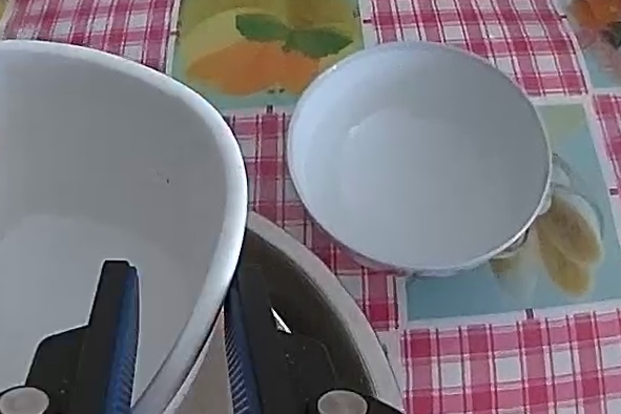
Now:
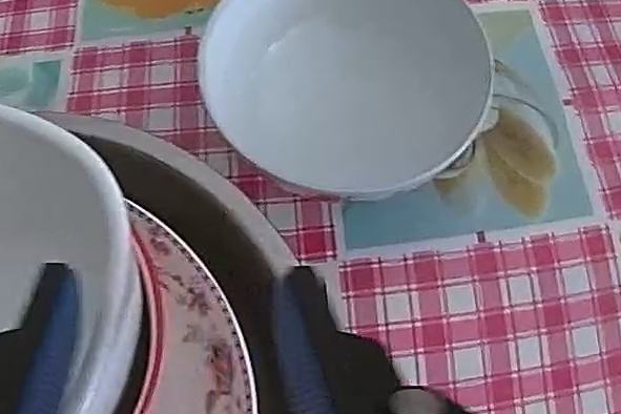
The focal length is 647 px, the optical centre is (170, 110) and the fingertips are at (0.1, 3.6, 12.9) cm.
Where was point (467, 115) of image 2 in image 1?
[525, 202]
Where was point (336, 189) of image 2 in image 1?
[405, 265]
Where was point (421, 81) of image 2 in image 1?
[484, 168]
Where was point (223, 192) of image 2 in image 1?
[305, 262]
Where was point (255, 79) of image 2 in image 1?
[337, 160]
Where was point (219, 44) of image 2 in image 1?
[304, 127]
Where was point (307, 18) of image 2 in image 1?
[384, 106]
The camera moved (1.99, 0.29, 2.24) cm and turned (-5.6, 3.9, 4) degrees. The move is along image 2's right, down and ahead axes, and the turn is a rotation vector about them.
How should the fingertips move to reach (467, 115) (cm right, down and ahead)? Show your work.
Same point in image 1: (525, 202)
Lens distortion: too large to triangulate
Estimated depth ≈ 22.2 cm
Right of the camera ≈ 11.0 cm
Down from the camera ≈ 0.2 cm
Offset = (right, down, depth) - fingertips = (11.0, 0.2, 22.2) - (0.1, 3.6, 12.9) = (10.9, -3.4, 9.3) cm
Would closing now pinch that exact spot? no
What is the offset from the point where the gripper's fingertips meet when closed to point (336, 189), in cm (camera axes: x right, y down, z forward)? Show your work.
Same point in image 1: (405, 265)
Lens distortion: too large to triangulate
Estimated depth ≈ 21.2 cm
Right of the camera ≈ 5.6 cm
Down from the camera ≈ 2.7 cm
Offset = (right, down, depth) - fingertips = (5.6, 2.7, 21.2) - (0.1, 3.6, 12.9) = (5.5, -0.9, 8.3) cm
Would closing now pinch that exact spot? no
